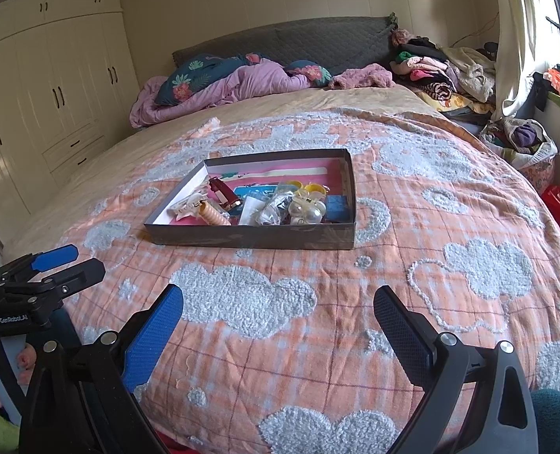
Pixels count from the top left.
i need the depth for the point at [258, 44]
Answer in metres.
1.674 m

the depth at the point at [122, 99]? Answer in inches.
81.4 in

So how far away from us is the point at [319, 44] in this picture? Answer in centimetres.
157.2 cm

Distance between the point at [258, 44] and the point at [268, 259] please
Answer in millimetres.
2154 mm

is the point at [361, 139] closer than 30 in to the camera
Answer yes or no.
yes

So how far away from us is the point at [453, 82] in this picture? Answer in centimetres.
107.4 cm

